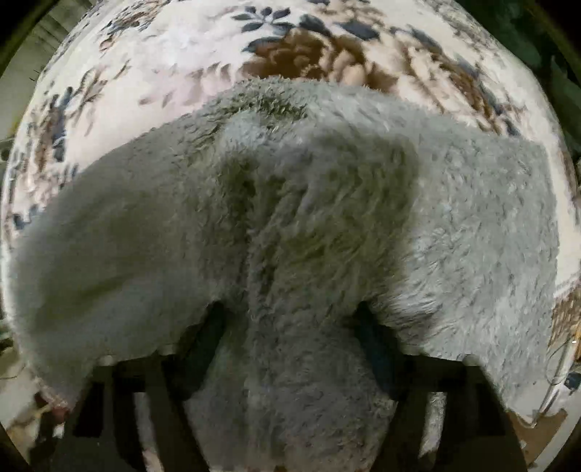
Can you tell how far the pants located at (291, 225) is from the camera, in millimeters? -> Roughly 98 millimeters from the viewpoint.
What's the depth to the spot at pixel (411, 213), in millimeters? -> Around 99 millimeters.
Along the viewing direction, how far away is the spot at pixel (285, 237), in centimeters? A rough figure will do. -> Depth: 10 centimeters.
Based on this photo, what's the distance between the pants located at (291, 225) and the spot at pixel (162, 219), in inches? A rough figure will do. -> I get 3 inches.
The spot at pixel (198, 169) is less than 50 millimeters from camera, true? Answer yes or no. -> no
